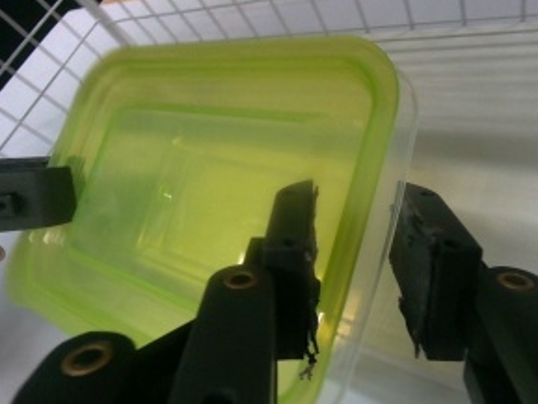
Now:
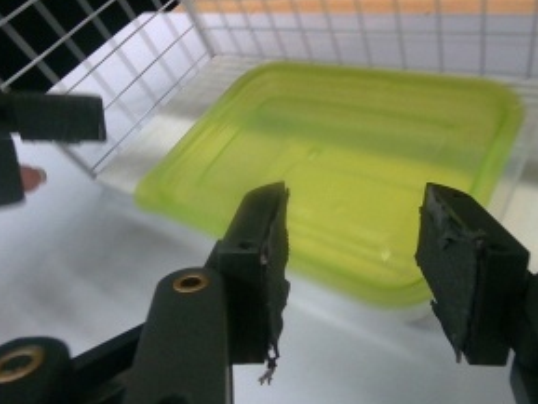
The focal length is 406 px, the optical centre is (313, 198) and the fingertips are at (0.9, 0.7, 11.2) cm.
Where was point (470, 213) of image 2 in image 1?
[293, 298]
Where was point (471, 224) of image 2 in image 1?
[289, 351]
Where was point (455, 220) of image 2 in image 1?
[266, 298]
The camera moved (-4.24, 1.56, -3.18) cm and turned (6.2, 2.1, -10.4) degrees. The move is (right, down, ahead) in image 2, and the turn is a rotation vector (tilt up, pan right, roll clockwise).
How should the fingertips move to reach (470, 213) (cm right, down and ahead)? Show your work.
Match in image 1: (293, 298)
Lens distortion: small
With the camera's turn undone = (293, 298) rotated by (-6.2, -2.1, 10.4) degrees = (255, 339)
Parallax in x = 255 − 470 = -215 px
Pixels from centre = 255 − 313 = -58 px
Depth = (focal length × move right − pixels from centre × move ahead) / parallax = (406 × (-4.24) − (-58) × (-3.18)) / (-215) = (-1721.44 − 184.44) / (-215) = -1905.88 / (-215) = 8.9 cm
Right of the camera = (x − centre x) × depth / focal length = (470 − 313) × 8.9 / 406 = 3.4 cm
Down from the camera = (y − centre y) × depth / focal length = (213 − 198) × 8.9 / 406 = 0.3 cm
Offset = (right, down, depth) − fingertips = (3.4, 0.3, 8.9) − (0.9, 0.7, 11.2) = (2.5, -0.4, -2.3) cm
Would the fingertips close on that exact spot? maybe
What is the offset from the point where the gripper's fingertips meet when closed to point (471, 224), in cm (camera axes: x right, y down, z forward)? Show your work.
Match in image 1: (289, 351)
Lens distortion: small
With the camera's turn undone = (289, 351) rotated by (-6.2, -2.1, 10.4) degrees = (240, 395)
Parallax in x = 240 − 471 = -231 px
Pixels from centre = 240 − 313 = -73 px
Depth = (focal length × move right − pixels from centre × move ahead) / parallax = (406 × (-4.24) − (-73) × (-3.18)) / (-231) = (-1721.44 − 232.14) / (-231) = -1953.58 / (-231) = 8.5 cm
Right of the camera = (x − centre x) × depth / focal length = (471 − 313) × 8.5 / 406 = 3.3 cm
Down from the camera = (y − centre y) × depth / focal length = (224 − 198) × 8.5 / 406 = 0.5 cm
Offset = (right, down, depth) − fingertips = (3.3, 0.5, 8.5) − (0.9, 0.7, 11.2) = (2.4, -0.2, -2.7) cm
Would the fingertips close on that exact spot? maybe
